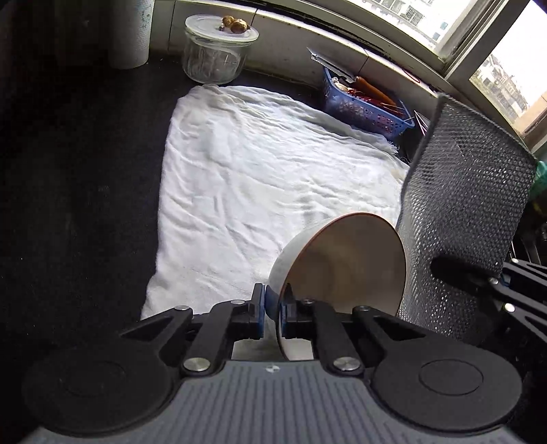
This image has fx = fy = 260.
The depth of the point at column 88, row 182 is 195 millimeters.
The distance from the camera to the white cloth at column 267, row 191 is 255 millimeters.
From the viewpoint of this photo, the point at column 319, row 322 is 83 millimeters away.
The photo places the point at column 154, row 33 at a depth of 296 millimeters.
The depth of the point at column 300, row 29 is 314 millimeters.
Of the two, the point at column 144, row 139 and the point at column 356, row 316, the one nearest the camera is the point at column 356, row 316.
